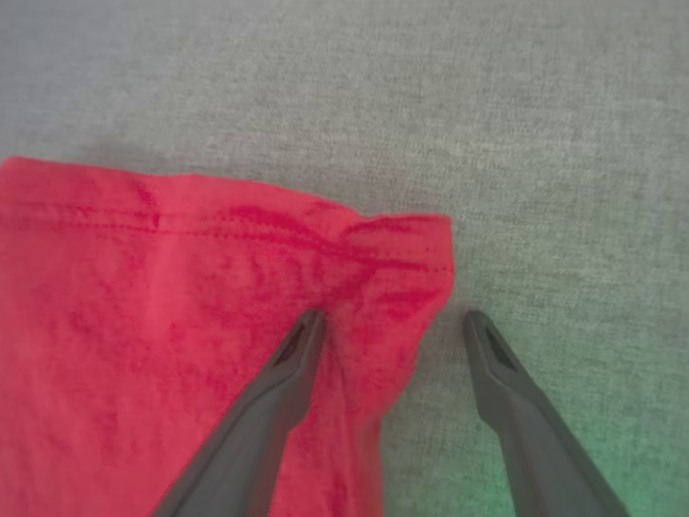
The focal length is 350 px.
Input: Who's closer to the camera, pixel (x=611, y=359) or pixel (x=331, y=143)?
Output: pixel (x=611, y=359)
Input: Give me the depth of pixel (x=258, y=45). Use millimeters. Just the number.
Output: 141
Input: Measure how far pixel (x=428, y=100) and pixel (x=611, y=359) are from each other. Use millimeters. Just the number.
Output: 98
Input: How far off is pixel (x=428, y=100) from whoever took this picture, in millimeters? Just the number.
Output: 118
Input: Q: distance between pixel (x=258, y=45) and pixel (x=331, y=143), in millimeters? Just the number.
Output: 53
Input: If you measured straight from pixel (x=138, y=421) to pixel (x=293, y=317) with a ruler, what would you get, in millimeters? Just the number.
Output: 60
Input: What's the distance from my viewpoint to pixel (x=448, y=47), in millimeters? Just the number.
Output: 119
